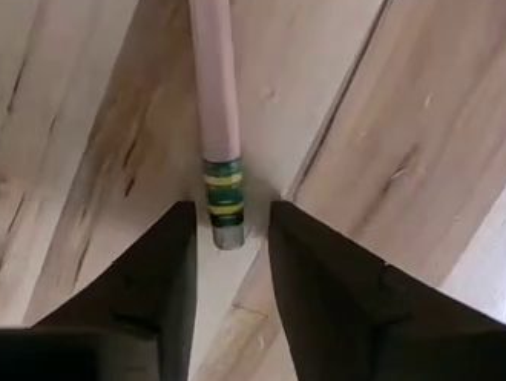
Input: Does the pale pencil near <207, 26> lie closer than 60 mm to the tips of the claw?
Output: yes
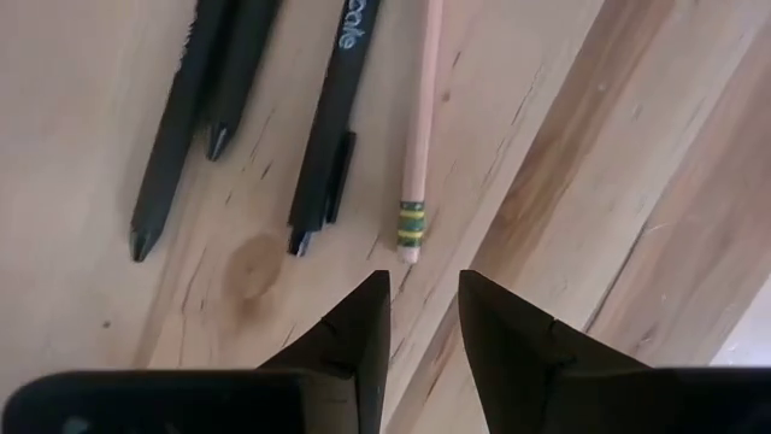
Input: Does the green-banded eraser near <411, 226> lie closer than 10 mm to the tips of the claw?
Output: no
